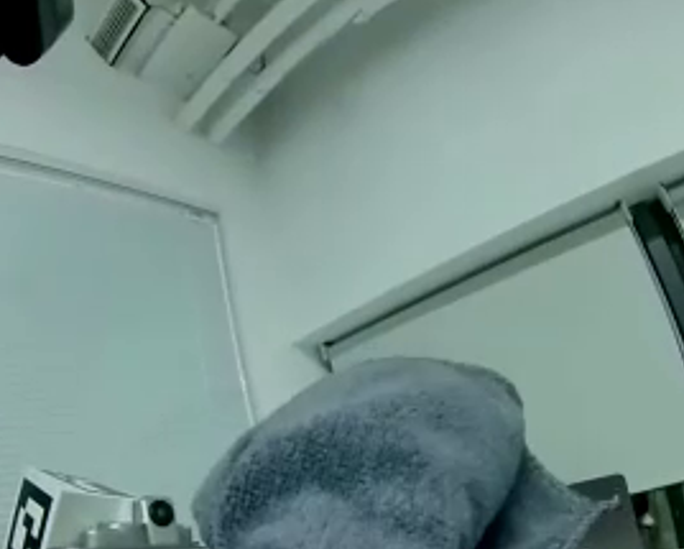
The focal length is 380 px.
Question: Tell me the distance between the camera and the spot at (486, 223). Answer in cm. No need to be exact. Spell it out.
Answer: one hundred fifteen centimetres

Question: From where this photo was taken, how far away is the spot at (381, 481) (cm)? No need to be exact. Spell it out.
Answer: seven centimetres

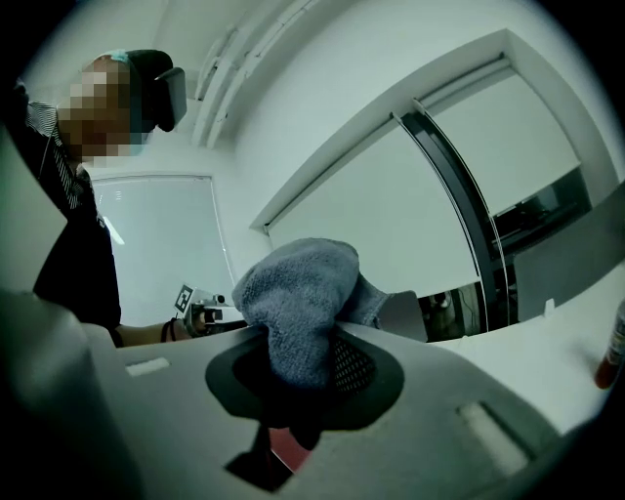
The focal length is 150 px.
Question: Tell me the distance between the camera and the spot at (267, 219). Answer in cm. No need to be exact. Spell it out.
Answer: one hundred twenty-three centimetres

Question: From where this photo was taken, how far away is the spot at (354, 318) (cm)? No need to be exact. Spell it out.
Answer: eleven centimetres

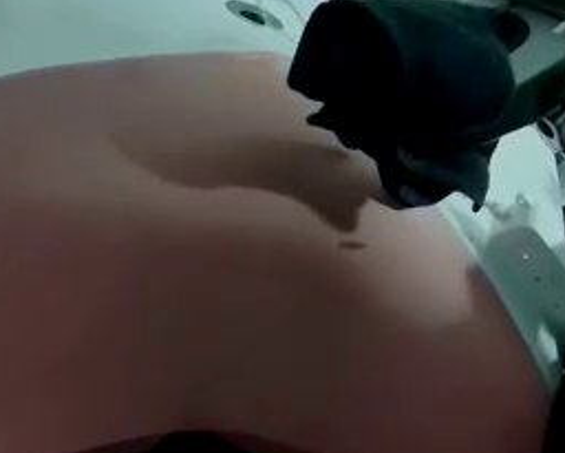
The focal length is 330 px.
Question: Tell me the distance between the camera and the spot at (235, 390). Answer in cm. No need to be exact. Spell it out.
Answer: twelve centimetres

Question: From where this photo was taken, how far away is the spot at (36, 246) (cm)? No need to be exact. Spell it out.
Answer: ten centimetres

